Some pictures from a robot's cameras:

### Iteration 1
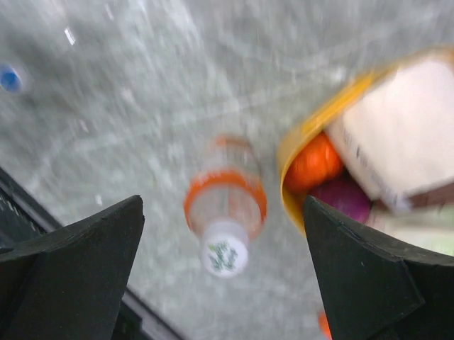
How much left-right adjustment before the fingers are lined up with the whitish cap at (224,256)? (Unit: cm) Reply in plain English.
Just about 0.1 cm to the right.

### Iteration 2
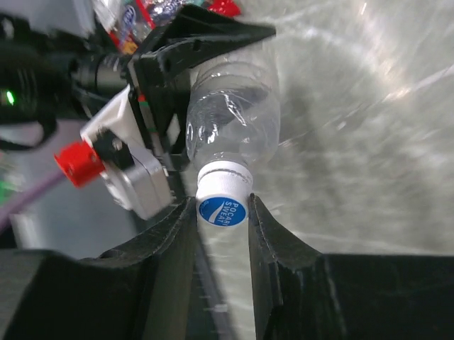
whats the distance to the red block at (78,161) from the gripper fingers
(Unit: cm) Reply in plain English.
About 7.7 cm.
